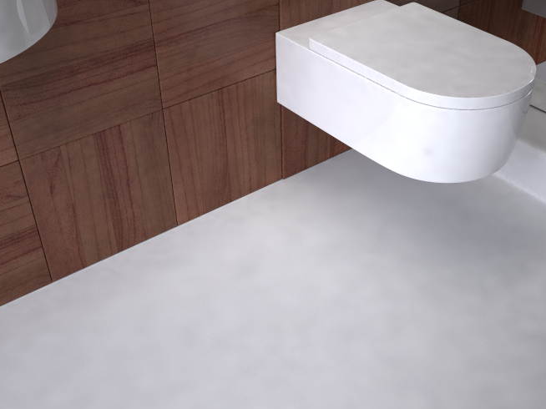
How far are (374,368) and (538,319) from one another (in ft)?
1.22

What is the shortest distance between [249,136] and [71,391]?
720 mm

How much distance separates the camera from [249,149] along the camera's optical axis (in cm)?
180

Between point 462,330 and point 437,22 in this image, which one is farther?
point 437,22

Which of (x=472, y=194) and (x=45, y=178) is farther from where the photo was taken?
(x=472, y=194)

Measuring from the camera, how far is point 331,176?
6.35ft

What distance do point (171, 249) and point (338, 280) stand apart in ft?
1.29

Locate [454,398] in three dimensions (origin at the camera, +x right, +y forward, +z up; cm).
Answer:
(33, 135, -36)

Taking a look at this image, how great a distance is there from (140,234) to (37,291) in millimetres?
258

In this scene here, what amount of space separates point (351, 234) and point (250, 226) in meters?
0.24

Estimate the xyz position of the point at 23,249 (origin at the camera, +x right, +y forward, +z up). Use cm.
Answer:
(-51, 154, -9)

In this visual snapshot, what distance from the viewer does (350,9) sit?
1775mm

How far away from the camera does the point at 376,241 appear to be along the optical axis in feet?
5.63

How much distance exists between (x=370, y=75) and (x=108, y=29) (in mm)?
515

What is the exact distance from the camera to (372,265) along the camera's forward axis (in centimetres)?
165

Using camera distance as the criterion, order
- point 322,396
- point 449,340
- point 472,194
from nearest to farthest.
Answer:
point 322,396
point 449,340
point 472,194

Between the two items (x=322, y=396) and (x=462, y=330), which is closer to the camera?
(x=322, y=396)

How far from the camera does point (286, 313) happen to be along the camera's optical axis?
154 cm

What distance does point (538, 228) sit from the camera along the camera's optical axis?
174 cm

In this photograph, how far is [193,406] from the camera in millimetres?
1351

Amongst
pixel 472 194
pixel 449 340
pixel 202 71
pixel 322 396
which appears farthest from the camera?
pixel 472 194

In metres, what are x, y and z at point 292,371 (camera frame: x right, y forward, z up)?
(0.04, 1.41, -0.32)

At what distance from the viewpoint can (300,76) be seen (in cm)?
166
